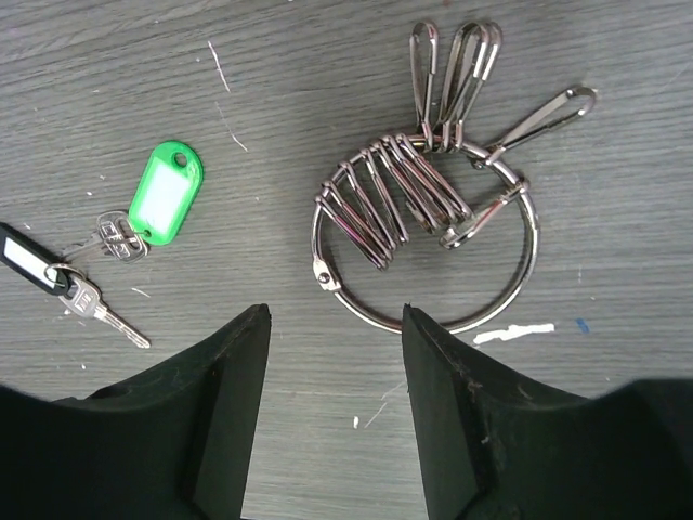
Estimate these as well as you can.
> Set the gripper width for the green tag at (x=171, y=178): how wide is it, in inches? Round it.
1 inch or so.
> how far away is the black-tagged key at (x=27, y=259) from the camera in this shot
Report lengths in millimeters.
Looks like 206 millimeters.
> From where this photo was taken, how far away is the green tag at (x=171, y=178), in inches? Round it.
Looks like 7 inches.
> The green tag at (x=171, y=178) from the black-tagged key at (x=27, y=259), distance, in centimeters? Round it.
Somewhere around 10 centimeters.
